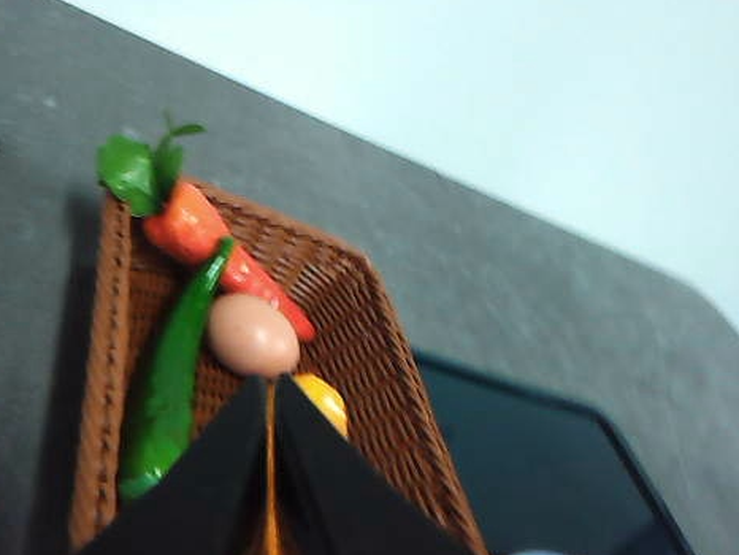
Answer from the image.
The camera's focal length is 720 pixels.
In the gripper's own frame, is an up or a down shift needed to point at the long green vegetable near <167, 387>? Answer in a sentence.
To aim directly at the long green vegetable near <167, 387>, the end effector must shift, in its own frame, down.
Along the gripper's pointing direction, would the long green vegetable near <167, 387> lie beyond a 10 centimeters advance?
Yes.
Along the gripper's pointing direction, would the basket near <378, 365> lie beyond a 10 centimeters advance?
Yes.
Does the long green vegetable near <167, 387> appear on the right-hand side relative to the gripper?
No.
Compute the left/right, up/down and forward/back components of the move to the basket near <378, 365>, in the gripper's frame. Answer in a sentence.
The hand-frame displacement from the fingertips to the basket near <378, 365> is 64 millimeters right, 163 millimeters down and 272 millimeters forward.
